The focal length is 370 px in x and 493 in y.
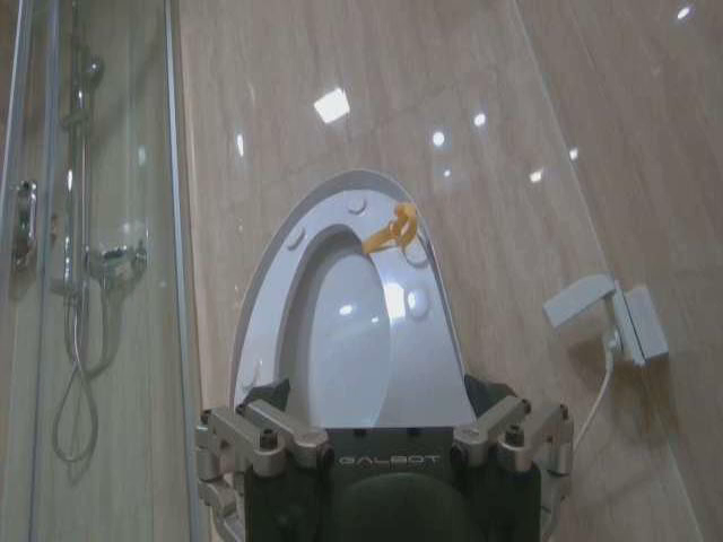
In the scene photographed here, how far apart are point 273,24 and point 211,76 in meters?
0.249

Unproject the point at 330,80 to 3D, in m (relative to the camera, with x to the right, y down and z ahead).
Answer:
(-0.108, -0.437, 1.070)

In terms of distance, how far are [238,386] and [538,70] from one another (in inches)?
31.94

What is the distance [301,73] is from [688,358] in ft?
3.400

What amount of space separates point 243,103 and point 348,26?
0.374m

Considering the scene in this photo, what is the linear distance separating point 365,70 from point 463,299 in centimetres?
57.7

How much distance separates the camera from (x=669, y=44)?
0.366 m

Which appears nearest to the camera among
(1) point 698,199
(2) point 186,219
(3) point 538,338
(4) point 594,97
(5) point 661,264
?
(1) point 698,199

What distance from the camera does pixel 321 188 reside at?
75.1 cm

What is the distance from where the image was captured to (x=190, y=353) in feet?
3.388

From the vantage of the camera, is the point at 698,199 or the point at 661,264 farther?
the point at 661,264

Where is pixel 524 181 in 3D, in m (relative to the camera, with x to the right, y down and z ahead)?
(0.341, -0.161, 0.795)

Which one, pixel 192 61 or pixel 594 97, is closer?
pixel 594 97

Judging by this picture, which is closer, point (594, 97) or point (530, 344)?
point (594, 97)

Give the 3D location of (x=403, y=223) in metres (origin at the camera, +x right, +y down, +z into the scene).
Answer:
(0.057, -0.067, 0.576)

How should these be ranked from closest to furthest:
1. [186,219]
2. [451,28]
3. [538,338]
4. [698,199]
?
[698,199]
[538,338]
[451,28]
[186,219]

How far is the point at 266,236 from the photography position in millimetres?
1053

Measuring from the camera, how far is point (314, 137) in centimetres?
105.8

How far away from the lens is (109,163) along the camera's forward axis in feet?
4.193

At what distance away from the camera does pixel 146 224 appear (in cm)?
118.0

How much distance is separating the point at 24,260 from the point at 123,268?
420mm

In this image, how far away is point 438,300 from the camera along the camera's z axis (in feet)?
1.626

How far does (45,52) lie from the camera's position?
0.897m
